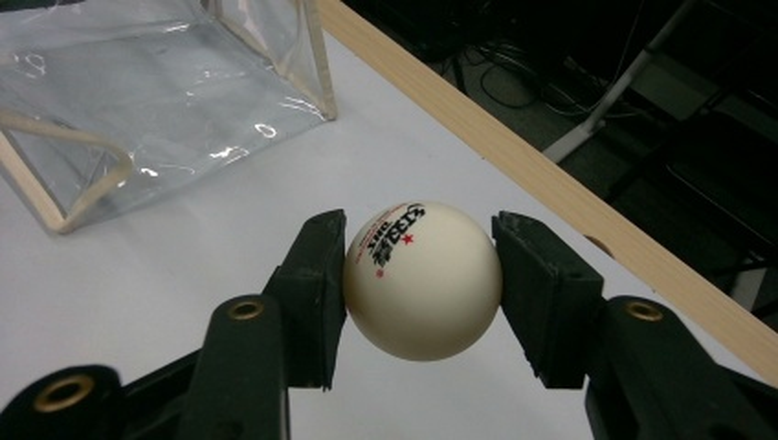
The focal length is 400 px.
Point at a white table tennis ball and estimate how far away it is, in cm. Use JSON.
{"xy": [422, 272], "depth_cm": 8.5}
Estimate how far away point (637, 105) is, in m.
1.53
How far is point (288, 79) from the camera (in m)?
0.42
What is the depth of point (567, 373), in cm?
7.7
